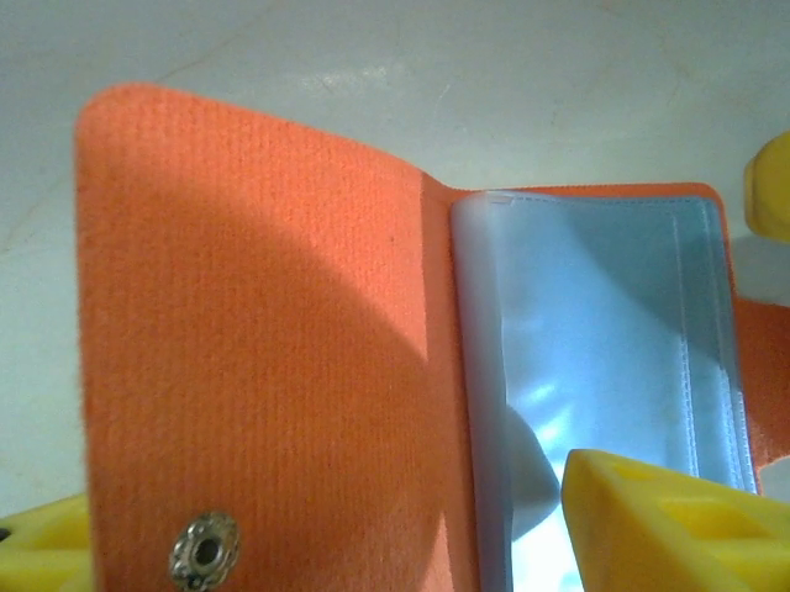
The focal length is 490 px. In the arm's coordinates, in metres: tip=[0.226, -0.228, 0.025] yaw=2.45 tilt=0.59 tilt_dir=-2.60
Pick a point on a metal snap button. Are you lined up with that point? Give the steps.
Metal snap button: at (204, 554)
Where the gripper would land: (403, 475)
Gap right in the picture ≈ -0.033 m
Gap up in the picture ≈ -0.003 m
Picture right, in the arm's axes = (cos(yaw), sin(yaw)) = (cos(2.45), sin(2.45)) = (-0.770, 0.638)
Picture up, in the arm's axes = (-sin(yaw), cos(yaw)) = (-0.638, -0.770)
Move = gap right × picture right + gap up × picture up = -0.033 × (-0.770, 0.638) + (-0.003) × (-0.638, -0.770) = (0.027, -0.019) m
Target = tip + move = (0.226, -0.228) + (0.027, -0.019) = (0.253, -0.247) m
Distance to move = √(0.027² + (-0.019)²) = 0.033 m
Lined up (within 0.02 m)? 0.033 ≥ 0.02, so no
